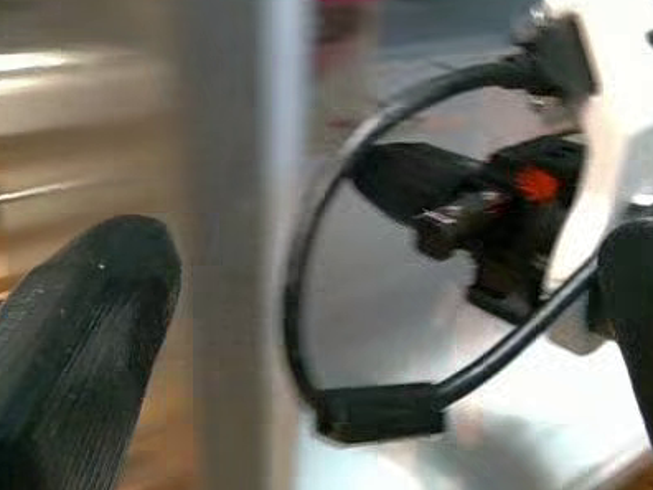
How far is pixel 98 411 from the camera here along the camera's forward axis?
0.072m

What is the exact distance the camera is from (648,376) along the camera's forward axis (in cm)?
8.7

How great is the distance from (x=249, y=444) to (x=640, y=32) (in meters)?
0.163

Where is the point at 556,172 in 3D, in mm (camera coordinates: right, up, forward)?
(72, 23, 207)

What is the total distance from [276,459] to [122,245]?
13.7cm

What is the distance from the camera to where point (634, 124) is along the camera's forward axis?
17.9 cm

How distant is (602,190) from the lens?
0.185 meters

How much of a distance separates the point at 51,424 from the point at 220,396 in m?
0.124

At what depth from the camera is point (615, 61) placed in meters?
0.177

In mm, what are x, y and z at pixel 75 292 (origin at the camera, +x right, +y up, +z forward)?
(-27, -5, 72)

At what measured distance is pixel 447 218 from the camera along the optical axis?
0.204 metres

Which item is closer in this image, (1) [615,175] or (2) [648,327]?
(2) [648,327]

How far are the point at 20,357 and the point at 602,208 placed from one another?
0.164m

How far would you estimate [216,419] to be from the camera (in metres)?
0.189

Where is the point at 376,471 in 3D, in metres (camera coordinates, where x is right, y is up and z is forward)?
(0.026, -0.117, 0.359)

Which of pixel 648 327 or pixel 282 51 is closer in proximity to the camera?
pixel 648 327

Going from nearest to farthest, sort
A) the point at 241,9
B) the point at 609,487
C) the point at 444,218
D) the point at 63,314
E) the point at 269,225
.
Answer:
the point at 63,314 < the point at 241,9 < the point at 269,225 < the point at 444,218 < the point at 609,487

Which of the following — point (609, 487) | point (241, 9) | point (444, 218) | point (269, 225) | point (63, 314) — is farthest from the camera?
point (609, 487)

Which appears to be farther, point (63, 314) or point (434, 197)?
point (434, 197)

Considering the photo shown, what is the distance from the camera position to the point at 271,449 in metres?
0.202

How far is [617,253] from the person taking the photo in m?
0.096

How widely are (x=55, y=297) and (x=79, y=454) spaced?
0.053ft

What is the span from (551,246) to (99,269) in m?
0.163
